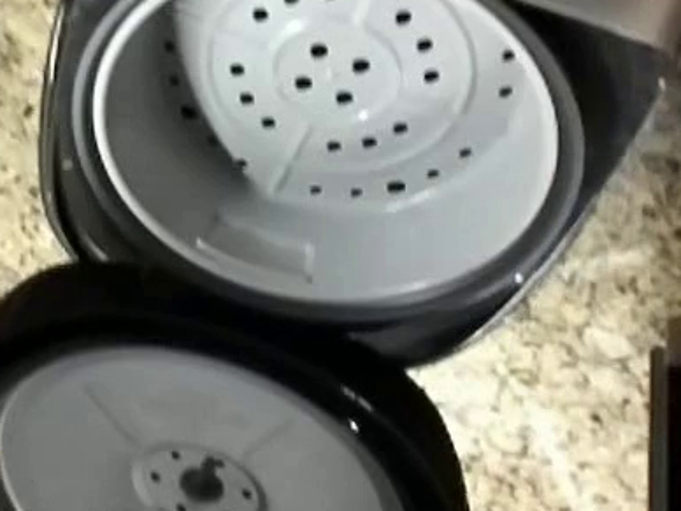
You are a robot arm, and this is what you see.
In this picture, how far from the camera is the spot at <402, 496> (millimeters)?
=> 572
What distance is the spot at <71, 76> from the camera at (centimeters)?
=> 53.8
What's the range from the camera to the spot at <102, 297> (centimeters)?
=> 60.8
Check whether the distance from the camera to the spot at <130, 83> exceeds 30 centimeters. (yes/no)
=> yes
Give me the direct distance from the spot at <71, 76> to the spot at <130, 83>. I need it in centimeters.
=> 3.3
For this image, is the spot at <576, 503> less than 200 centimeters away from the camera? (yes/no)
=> yes
